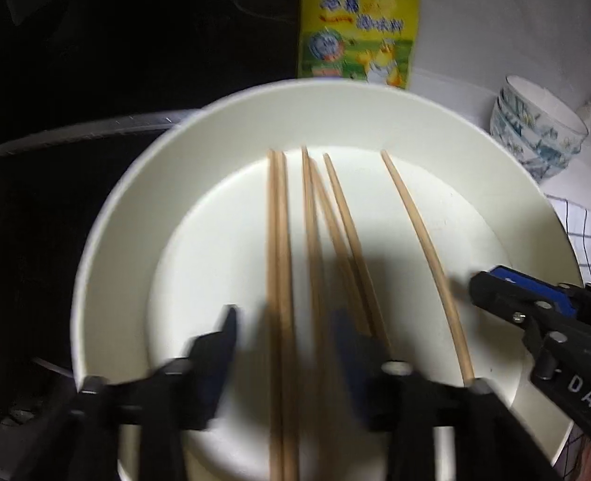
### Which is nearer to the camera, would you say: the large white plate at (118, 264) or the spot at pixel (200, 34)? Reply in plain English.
When the large white plate at (118, 264) and the spot at pixel (200, 34) are compared by distance to the camera, the closer is the large white plate at (118, 264).

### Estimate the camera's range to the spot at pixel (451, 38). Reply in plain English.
The spot at pixel (451, 38) is at a depth of 9 in.

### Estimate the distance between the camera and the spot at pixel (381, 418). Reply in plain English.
The spot at pixel (381, 418) has a depth from the camera of 3 in.

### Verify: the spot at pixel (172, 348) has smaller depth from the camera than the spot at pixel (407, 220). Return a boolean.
true

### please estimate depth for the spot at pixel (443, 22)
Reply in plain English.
The spot at pixel (443, 22) sits 9 in from the camera.

